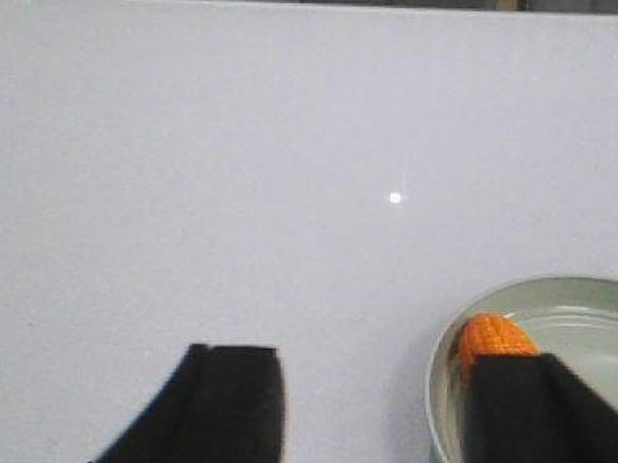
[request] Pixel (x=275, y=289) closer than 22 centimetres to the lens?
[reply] no
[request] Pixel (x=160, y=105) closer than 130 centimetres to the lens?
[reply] yes
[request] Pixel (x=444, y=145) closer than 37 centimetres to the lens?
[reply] no
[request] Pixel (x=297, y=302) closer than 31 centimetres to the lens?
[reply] no
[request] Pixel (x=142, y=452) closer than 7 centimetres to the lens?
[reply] no
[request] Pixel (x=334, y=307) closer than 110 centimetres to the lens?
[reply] yes
